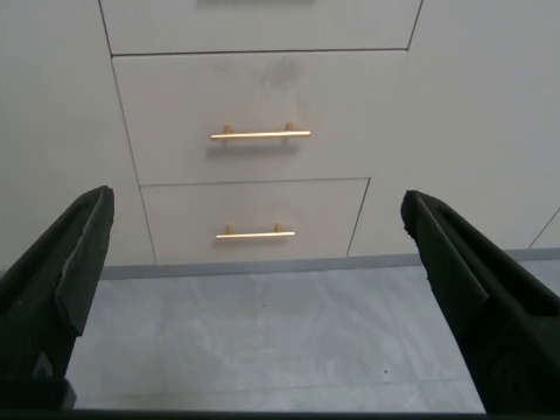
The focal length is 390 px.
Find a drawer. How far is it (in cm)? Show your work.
Location: (310, 205)
Edge pixels: (149, 225), (356, 218)
Size in the image = √((356 − 149)² + (225 − 218)²) = 207 px
Actual size ≈ 40.4 cm
Distance = focal length × actual size ÷ size in the image = 390 × 40.4 ÷ 207 = 76.1 cm
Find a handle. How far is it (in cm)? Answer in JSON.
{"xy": [289, 133], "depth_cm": 59.0}
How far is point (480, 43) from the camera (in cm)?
51.7
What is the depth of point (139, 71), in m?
0.522
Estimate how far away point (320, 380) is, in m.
0.739
